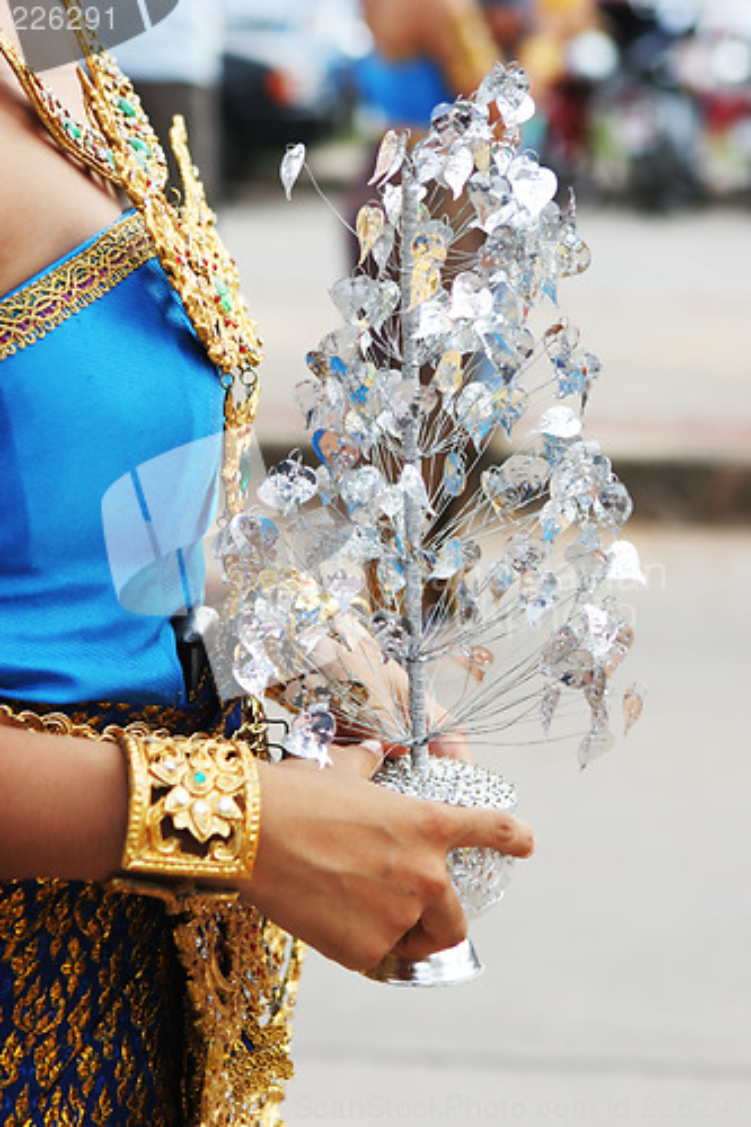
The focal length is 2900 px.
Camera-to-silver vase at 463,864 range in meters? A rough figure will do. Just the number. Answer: 1.5
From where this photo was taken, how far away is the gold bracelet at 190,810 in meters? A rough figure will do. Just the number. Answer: 1.4
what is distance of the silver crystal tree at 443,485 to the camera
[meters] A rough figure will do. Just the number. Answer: 1.5
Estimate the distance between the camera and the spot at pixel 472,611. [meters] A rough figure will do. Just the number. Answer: 1.5
